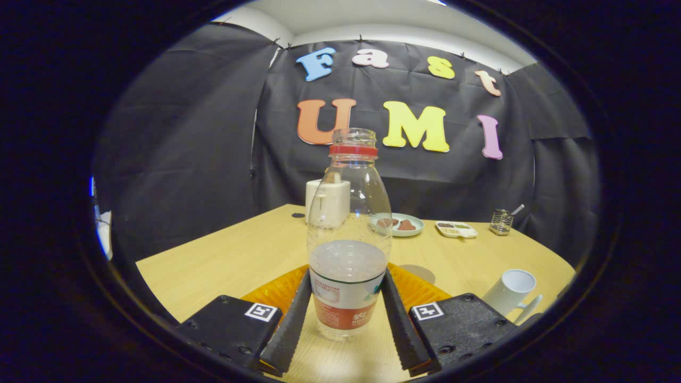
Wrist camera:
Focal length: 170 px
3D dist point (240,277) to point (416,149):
0.804m
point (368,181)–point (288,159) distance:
0.772m
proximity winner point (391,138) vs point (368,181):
point (368,181)
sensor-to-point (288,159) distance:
0.792m
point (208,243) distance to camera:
0.321m
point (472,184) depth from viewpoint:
0.683m
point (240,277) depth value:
0.239m
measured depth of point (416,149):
0.708m
